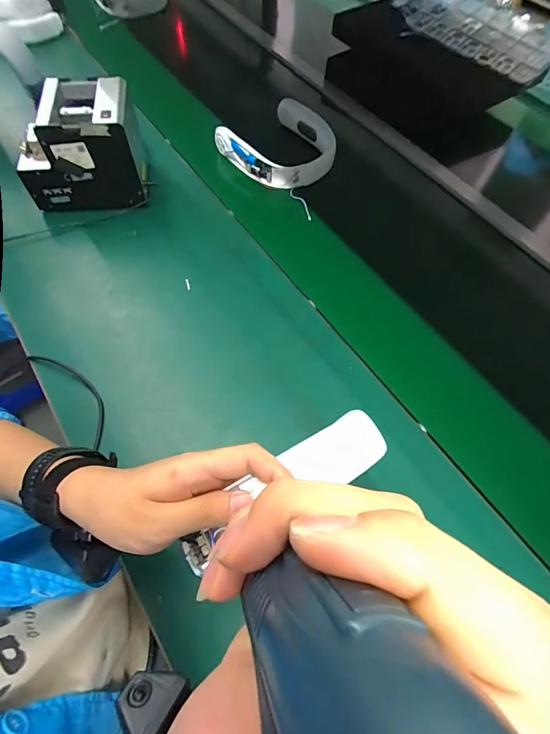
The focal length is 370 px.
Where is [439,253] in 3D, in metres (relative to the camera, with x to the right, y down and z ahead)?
(0.604, -0.416, 1.375)

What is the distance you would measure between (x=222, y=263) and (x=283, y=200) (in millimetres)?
223

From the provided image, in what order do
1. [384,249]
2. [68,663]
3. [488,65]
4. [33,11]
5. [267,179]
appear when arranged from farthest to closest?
1. [384,249]
2. [33,11]
3. [488,65]
4. [267,179]
5. [68,663]

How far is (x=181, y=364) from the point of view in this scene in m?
0.58

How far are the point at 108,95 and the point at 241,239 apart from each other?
0.29 meters

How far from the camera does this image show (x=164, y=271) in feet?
2.01

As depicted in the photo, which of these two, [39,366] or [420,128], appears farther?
[420,128]

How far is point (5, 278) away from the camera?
0.59 meters

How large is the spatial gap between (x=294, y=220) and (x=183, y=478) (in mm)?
595

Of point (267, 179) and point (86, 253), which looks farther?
point (267, 179)

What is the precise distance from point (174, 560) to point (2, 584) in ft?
0.50

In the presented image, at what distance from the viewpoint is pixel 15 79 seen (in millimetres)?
732

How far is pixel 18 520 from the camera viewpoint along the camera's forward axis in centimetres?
33.4

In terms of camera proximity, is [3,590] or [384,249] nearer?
[3,590]

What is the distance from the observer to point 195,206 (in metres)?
0.68

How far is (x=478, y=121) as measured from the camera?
1083 millimetres

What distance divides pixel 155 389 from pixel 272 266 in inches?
10.81

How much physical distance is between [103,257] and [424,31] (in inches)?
36.42

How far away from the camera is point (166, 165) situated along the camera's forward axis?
0.72 meters

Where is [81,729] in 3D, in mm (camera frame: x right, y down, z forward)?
(-163, 305, 315)

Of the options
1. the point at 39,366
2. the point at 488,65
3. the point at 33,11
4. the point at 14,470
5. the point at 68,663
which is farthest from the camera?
the point at 33,11

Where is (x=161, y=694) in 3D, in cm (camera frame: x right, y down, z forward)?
(-5.8, 16.6, 19.0)

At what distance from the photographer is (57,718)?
11.35 inches
